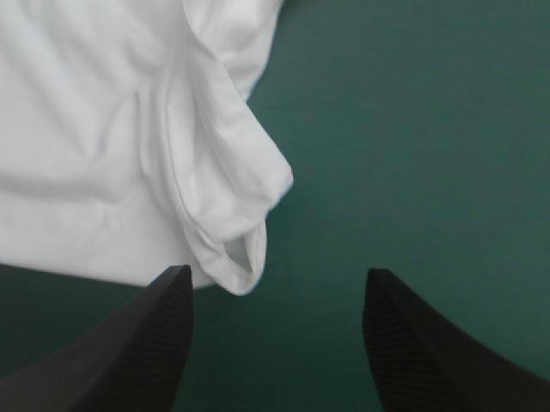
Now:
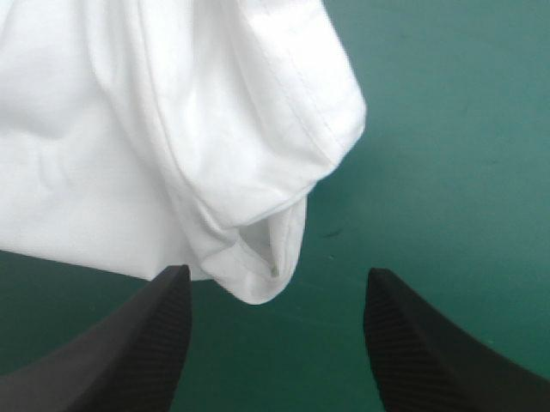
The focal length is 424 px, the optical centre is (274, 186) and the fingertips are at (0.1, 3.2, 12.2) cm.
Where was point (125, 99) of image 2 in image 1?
[157, 179]
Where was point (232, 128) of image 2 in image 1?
[217, 189]
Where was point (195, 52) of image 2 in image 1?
[195, 152]
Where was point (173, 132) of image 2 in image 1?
[183, 192]
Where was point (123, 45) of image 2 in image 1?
[157, 151]
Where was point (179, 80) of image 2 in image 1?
[186, 166]
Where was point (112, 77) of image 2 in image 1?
[150, 169]
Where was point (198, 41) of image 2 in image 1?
[196, 147]
